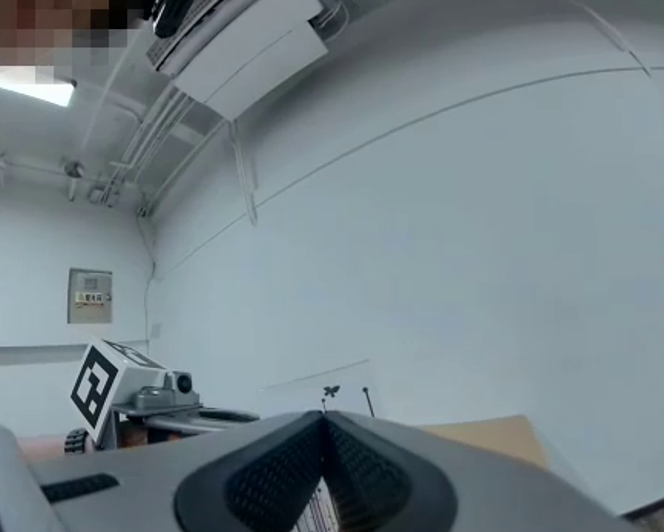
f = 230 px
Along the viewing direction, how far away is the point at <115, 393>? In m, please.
0.12
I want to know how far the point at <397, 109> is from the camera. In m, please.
0.96
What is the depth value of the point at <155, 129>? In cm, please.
135
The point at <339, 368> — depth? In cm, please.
87
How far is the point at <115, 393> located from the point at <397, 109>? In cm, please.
125
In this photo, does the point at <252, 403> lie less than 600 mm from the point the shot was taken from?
no
